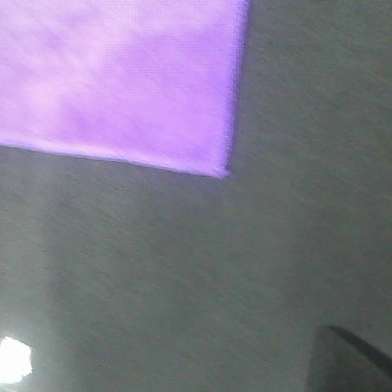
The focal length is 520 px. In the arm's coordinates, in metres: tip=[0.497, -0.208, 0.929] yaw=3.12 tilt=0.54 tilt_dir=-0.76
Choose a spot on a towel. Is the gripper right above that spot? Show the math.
Towel: at (35, 73)
Going straight down, the gripper lands at: (257, 287)
Offset right in the image ≈ -0.146 m
Offset up in the image ≈ 0.134 m
Image right, in the arm's axes = (cos(yaw), sin(yaw)) = (cos(3.12), sin(3.12)) = (-1.000, 0.022)
Image up, in the arm's axes = (-sin(yaw), cos(yaw)) = (-0.022, -1.000)
Move = offset right · image right + offset up · image up = -0.146 · (-1.000, 0.022) + 0.134 · (-0.022, -1.000) = (0.143, -0.137) m
New position = tip + move = (0.497, -0.208) + (0.143, -0.137) = (0.640, -0.345) m
Length of the move = √(0.143² + (-0.137)²) = 0.198 m
Lined up (within 0.02 m)? 0.198 ≥ 0.02, so no
